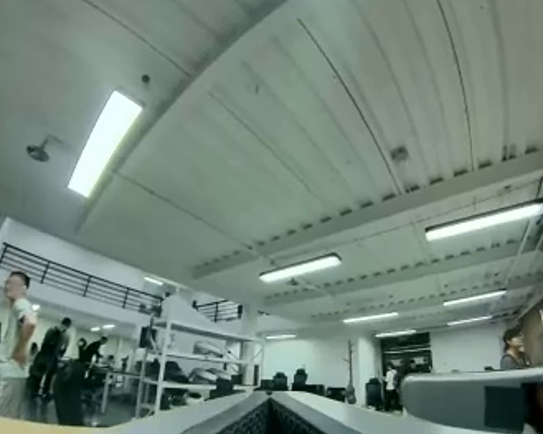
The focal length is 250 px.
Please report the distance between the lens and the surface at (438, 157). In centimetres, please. 190 cm
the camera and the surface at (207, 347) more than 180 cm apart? yes
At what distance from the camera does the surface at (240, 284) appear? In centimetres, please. 449 cm
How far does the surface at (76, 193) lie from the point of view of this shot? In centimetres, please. 238 cm
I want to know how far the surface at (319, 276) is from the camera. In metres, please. 4.02 m
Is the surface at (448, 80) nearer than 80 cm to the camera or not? no
